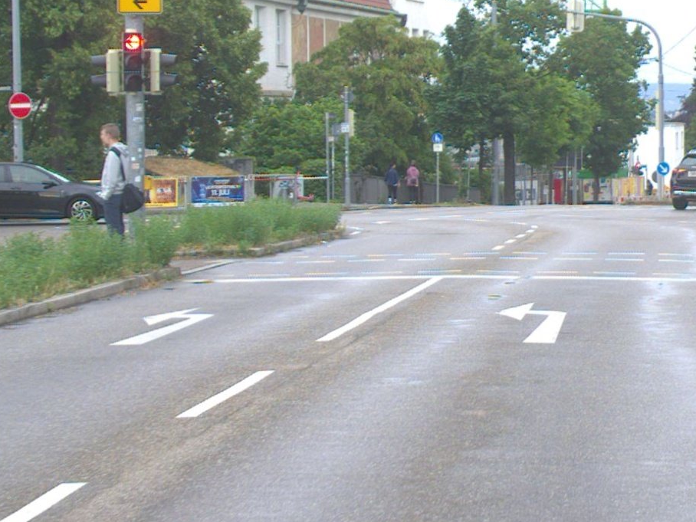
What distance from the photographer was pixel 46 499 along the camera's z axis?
37.3 feet

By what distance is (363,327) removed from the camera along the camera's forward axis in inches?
864

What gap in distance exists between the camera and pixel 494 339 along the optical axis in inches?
814

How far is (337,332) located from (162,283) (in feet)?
27.6

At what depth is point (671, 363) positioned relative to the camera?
1863cm

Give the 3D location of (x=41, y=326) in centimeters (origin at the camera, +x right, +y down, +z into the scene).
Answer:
(-272, 57, 2346)

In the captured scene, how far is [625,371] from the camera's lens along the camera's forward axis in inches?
701

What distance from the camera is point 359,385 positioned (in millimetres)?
16802

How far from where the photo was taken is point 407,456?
1317 cm

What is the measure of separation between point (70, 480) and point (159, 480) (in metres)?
0.49

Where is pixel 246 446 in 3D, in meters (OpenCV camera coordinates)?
(-0.51, 0.93, 13.36)

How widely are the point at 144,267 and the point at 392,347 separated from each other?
34.2 ft

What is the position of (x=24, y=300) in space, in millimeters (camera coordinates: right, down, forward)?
(-3007, 360, 24589)

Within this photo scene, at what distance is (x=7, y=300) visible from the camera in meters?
23.9

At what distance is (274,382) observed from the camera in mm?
16830

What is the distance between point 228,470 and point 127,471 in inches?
18.8

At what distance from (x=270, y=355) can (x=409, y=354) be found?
101 cm
